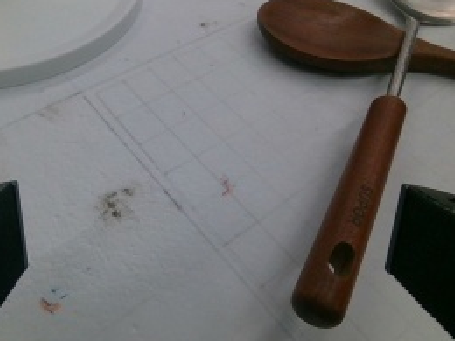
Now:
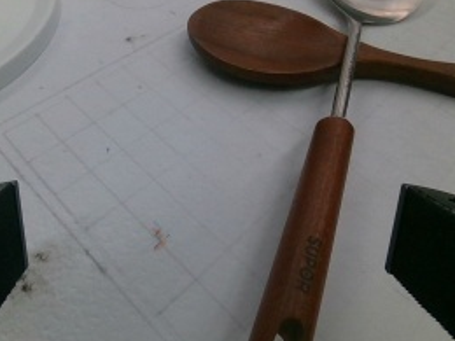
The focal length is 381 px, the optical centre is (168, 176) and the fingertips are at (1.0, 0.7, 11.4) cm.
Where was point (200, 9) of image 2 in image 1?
[268, 2]
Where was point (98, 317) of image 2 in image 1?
[175, 242]
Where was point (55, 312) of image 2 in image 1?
[139, 234]
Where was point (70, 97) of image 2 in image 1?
[152, 68]
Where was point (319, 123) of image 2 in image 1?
[374, 101]
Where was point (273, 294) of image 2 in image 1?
[329, 225]
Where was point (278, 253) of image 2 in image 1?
[334, 198]
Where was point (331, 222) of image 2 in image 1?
[382, 178]
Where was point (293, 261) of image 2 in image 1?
[347, 202]
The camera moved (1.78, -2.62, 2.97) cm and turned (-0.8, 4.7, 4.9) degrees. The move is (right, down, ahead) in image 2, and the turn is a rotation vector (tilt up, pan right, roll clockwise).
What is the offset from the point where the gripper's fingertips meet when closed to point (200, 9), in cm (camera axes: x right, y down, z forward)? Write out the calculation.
Match in image 1: (268, 2)
Lens distortion: small
With the camera's turn undone = (268, 2) rotated by (0.8, -4.7, -4.9) degrees = (221, -8)
Shift in x = 221 - 200 = 21 px
Pixels from centre = 221 - 168 = 53 px
Depth = (focal length * move right - pixels from centre * move ahead) / shift = (381 * 1.78 - 53 * 2.97) / 21 = (678.18 - 157.41) / 21 = 520.77 / 21 = 24.8 cm
Right of the camera = (x - centre x) * depth / focal length = (200 - 168) * 24.8 / 381 = 2.1 cm
Down from the camera = (y - centre y) * depth / focal length = (9 - 176) * 24.8 / 381 = -10.9 cm
Offset = (right, down, depth) - fingertips = (2.1, -10.9, 24.8) - (1.0, 0.7, 11.4) = (1.1, -11.6, 13.4) cm
Would closing now pinch that exact spot? no
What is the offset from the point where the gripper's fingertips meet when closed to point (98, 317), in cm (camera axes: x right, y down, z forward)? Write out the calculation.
Match in image 1: (175, 242)
Lens distortion: small
With the camera's turn undone = (175, 242) rotated by (0.8, -4.7, -4.9) degrees = (149, 237)
Shift in y = 237 - 317 = -80 px
Pixels from centre = 237 - 176 = 61 px
Depth = (focal length * move down - pixels from centre * move ahead) / shift = (381 * (-2.62) - 61 * 2.97) / (-80) = (-998.22 - 181.17) / (-80) = -1179.39 / (-80) = 14.7 cm
Right of the camera = (x - centre x) * depth / focal length = (98 - 168) * 14.7 / 381 = -2.7 cm
Down from the camera = (y - centre y) * depth / focal length = (317 - 176) * 14.7 / 381 = 5.4 cm
Offset = (right, down, depth) - fingertips = (-2.7, 5.4, 14.7) - (1.0, 0.7, 11.4) = (-3.7, 4.7, 3.3) cm
Would closing now pinch that exact spot? no
